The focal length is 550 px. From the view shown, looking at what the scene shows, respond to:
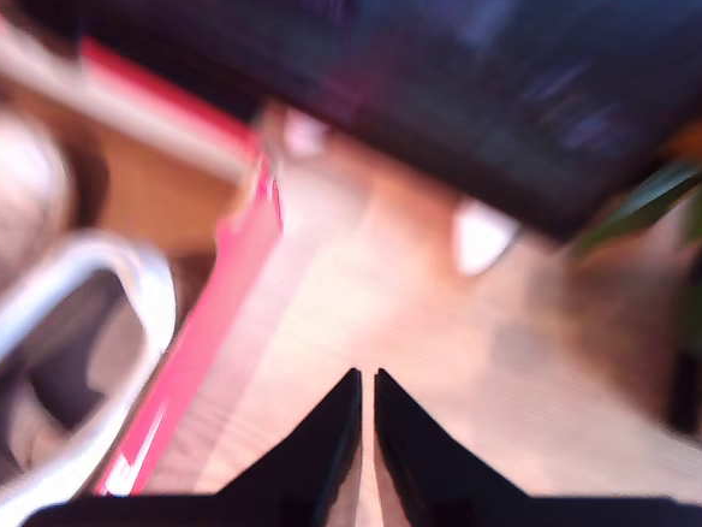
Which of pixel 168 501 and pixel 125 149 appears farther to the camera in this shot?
pixel 125 149

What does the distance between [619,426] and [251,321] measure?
0.224 meters

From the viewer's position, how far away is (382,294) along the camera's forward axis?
33.7 centimetres

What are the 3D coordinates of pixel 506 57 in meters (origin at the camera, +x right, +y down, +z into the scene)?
(0.046, -0.061, 0.163)

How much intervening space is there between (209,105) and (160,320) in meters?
0.096

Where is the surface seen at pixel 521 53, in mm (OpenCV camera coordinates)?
(50, -61, 160)

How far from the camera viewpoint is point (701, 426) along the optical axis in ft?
0.921

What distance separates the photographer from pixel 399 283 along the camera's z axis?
33.9 cm

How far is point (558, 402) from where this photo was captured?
0.320m

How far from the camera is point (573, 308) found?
1.106 ft

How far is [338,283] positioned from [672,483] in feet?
0.730

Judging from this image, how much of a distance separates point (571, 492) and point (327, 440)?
26.5 cm

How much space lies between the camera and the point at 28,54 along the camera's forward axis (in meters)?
0.248

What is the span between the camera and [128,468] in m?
0.250

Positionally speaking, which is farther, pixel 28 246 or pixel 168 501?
pixel 28 246

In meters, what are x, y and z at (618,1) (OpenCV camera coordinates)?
(0.067, -0.065, 0.137)

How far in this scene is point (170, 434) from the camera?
300mm

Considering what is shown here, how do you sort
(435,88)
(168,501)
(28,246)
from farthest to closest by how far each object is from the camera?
(28,246)
(435,88)
(168,501)

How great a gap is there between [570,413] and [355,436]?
25.3 centimetres

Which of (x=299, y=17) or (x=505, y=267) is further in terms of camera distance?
(x=505, y=267)

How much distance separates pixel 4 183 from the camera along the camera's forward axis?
0.292m

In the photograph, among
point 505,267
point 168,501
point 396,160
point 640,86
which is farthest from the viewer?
point 505,267

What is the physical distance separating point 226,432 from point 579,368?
21.0 centimetres
